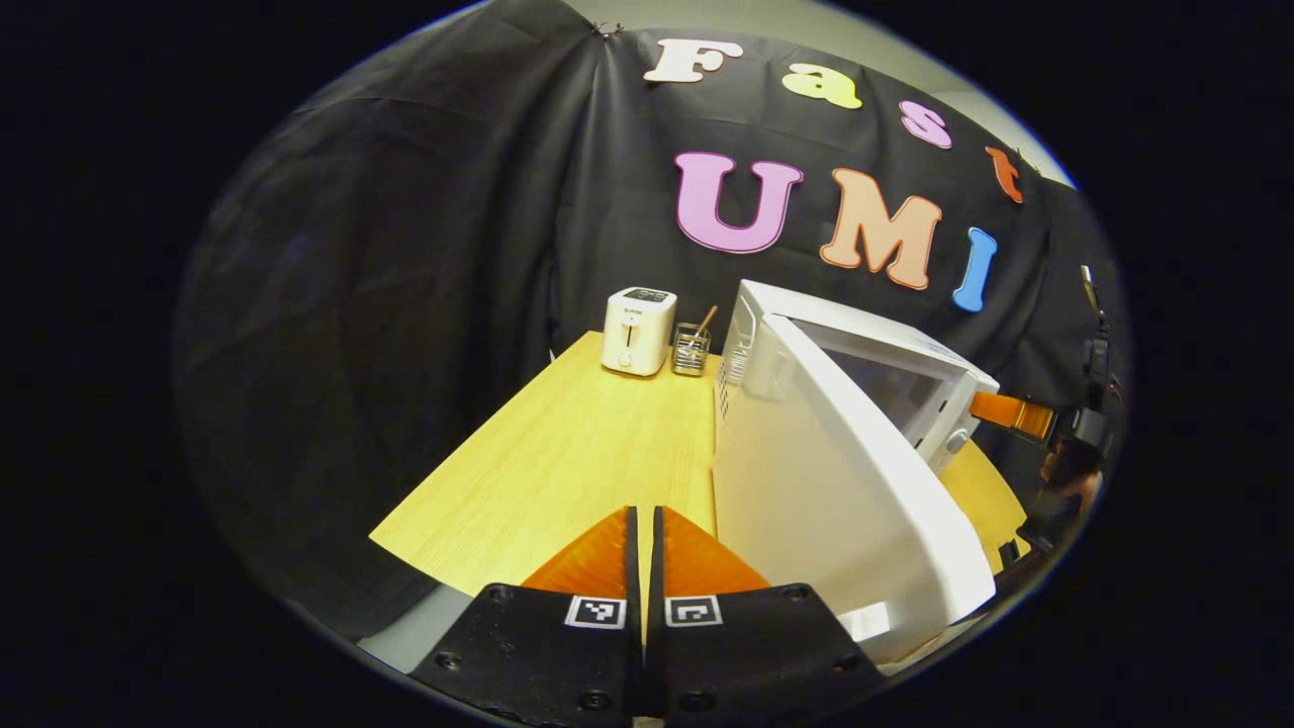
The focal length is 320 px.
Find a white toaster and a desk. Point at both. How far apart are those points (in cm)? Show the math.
White toaster: pixel (636, 331), depth ≈ 61.1 cm
Desk: pixel (566, 446), depth ≈ 41.3 cm
Gap in the image plane ≈ 21.9 cm
Depth gap = 61.1 - 41.3 = 19.8 cm
Total distance = √(gap in the image plane² + depth gap²) = √(21.9² + 19.8²) = 29.5 cm
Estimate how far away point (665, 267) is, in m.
0.828
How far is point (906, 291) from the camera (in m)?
0.633
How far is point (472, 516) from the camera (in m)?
0.272
